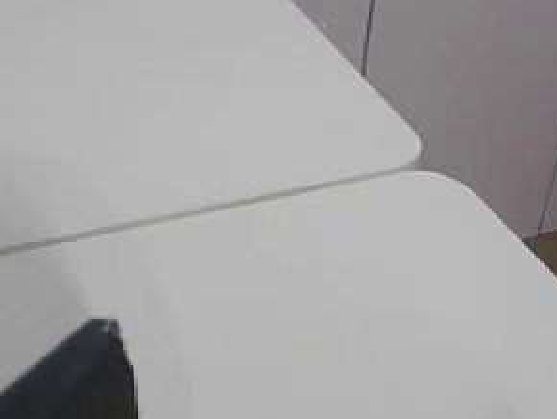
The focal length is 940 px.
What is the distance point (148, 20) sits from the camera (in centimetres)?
64.4

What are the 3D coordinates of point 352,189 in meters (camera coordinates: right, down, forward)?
(0.039, -0.011, 0.500)

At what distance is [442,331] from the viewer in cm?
41.7

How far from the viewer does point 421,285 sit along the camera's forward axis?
0.44 metres

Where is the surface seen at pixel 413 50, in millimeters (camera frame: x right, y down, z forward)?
(185, -218, 1276)

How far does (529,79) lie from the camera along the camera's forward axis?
1396 millimetres

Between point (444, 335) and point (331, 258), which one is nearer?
point (444, 335)

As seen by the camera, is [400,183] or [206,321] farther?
[400,183]

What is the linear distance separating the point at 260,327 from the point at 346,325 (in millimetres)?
38

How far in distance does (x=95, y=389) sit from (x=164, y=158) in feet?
1.35

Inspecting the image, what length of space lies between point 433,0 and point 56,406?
3.930 feet

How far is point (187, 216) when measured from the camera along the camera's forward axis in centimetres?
47.9

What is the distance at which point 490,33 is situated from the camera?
51.52 inches

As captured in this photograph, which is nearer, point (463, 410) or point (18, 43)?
point (463, 410)

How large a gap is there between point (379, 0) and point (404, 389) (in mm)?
888

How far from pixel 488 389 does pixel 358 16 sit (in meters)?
0.88

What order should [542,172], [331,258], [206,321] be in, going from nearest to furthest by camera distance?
1. [206,321]
2. [331,258]
3. [542,172]

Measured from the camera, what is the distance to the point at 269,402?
0.38m

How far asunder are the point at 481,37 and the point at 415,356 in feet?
3.22

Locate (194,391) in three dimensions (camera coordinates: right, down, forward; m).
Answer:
(-0.032, 0.071, 0.385)

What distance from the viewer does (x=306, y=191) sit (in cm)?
50.2

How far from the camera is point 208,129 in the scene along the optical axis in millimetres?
539

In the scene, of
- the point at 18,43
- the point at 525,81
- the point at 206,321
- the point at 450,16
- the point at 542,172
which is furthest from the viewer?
the point at 542,172
